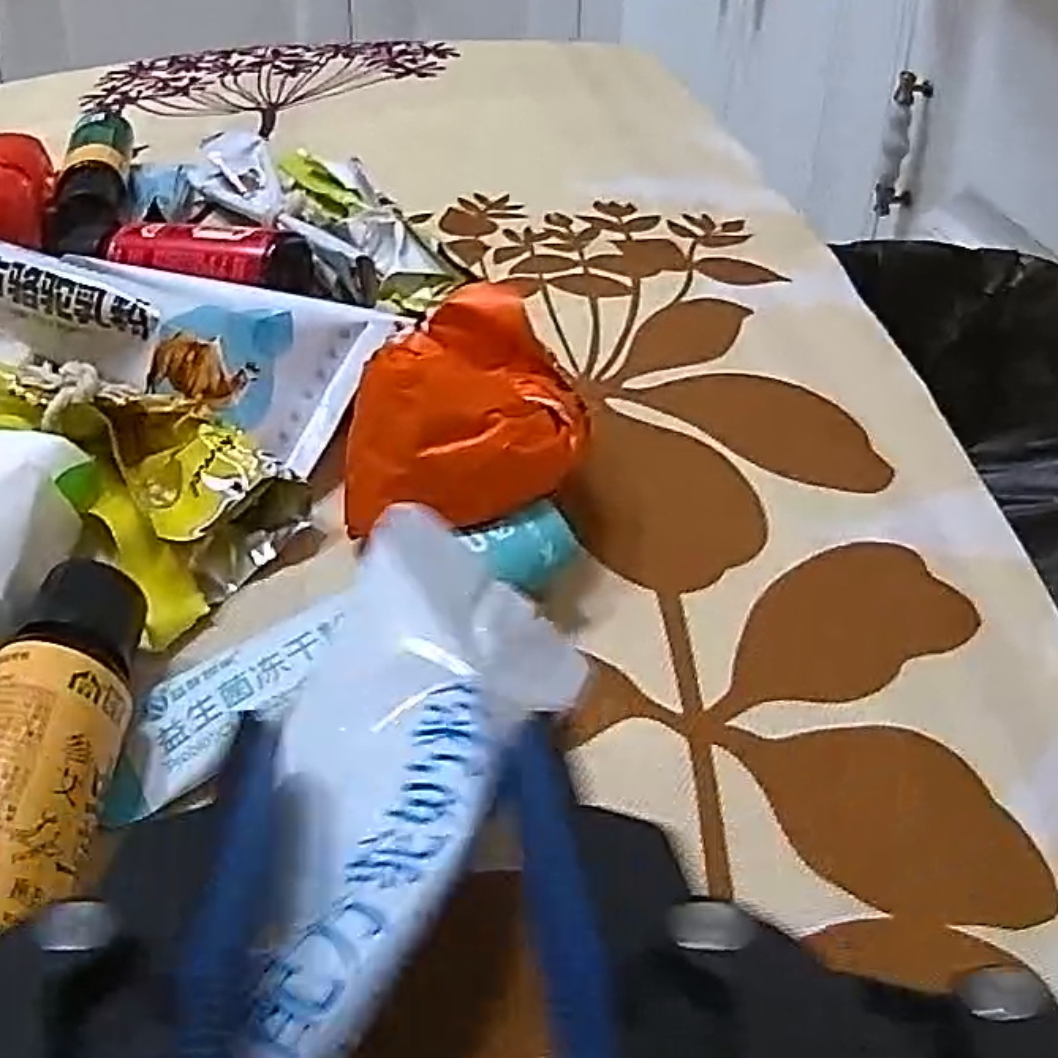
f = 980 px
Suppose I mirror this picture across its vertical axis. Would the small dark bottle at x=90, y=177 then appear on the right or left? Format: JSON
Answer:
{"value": "right"}
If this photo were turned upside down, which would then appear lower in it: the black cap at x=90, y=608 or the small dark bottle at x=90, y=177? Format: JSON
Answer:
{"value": "the small dark bottle"}
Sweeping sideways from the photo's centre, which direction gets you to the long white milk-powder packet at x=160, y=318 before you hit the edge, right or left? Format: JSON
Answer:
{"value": "left"}
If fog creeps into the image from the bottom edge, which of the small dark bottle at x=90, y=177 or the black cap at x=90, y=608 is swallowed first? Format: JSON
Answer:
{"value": "the black cap"}
